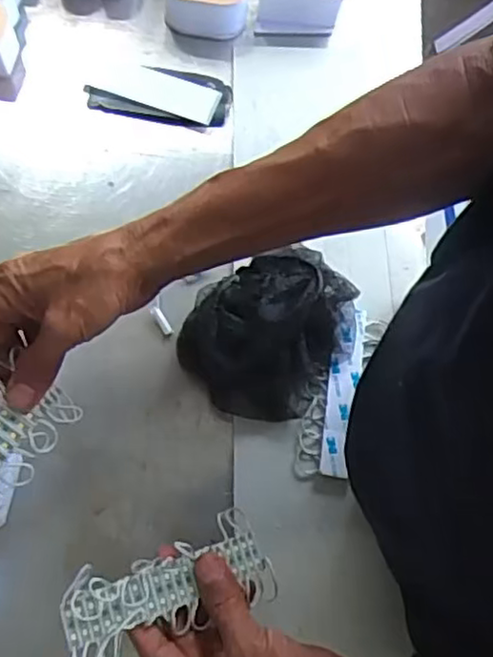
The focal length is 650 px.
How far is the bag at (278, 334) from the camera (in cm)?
52.2
